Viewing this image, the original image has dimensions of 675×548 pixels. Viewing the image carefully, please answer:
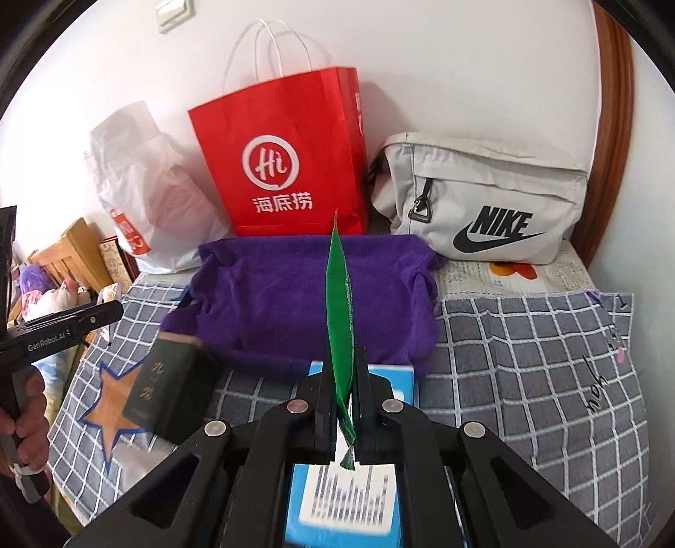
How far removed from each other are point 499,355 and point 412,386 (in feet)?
0.431

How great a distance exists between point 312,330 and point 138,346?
302 millimetres

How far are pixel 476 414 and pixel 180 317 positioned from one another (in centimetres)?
38.4

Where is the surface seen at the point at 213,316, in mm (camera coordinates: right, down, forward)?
(-178, 59, 343)

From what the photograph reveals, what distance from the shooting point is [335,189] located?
35.2 centimetres

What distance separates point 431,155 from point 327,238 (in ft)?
0.633

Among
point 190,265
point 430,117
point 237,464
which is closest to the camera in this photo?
point 237,464

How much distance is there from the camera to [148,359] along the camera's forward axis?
0.236m

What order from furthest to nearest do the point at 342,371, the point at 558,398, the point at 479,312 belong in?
the point at 479,312 > the point at 558,398 > the point at 342,371

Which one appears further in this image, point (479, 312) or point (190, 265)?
point (190, 265)

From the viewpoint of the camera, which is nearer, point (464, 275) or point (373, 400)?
point (373, 400)

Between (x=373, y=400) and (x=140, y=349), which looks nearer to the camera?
(x=373, y=400)

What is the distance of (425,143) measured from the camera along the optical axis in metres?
0.297

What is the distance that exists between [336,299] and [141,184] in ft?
1.286

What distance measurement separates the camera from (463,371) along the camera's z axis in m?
0.242

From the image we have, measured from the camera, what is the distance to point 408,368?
202mm

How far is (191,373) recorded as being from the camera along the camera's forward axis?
0.761 feet

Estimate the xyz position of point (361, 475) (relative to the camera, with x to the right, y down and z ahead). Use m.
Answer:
(0.016, 0.140, 0.143)

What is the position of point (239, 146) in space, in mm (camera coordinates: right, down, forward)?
(-138, -181, 324)

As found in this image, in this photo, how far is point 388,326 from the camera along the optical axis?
0.297 m

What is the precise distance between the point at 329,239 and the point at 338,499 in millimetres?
331

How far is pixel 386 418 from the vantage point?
0.065 m

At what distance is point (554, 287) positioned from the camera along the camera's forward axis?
29.7 centimetres
